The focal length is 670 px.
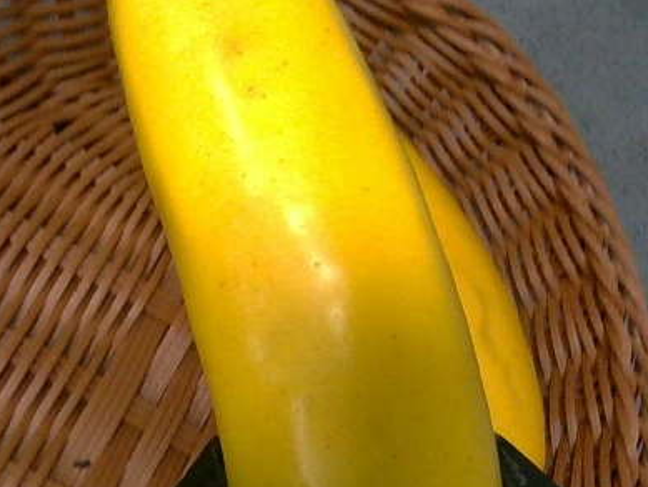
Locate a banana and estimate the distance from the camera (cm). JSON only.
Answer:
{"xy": [302, 276], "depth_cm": 7.5}

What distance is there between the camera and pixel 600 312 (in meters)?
0.213

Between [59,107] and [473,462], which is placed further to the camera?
[59,107]

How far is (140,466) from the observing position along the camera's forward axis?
0.589 feet

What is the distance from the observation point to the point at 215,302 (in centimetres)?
7.8

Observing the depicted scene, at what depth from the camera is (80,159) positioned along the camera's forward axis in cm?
20.9

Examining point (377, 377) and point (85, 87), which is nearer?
point (377, 377)

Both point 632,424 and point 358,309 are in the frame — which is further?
point 632,424

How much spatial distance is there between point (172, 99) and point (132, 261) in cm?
12.7

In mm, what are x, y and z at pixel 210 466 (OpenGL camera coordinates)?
(-15, -29, -84)

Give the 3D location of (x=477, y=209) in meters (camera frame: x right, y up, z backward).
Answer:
(0.054, 0.012, -0.242)

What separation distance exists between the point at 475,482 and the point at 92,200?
163 millimetres

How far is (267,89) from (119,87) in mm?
157

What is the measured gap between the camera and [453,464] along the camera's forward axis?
2.96 inches

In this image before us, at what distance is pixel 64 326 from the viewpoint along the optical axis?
0.613 feet

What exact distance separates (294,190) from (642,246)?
0.298 metres

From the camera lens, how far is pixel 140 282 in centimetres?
20.1

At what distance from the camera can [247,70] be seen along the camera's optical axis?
0.272ft
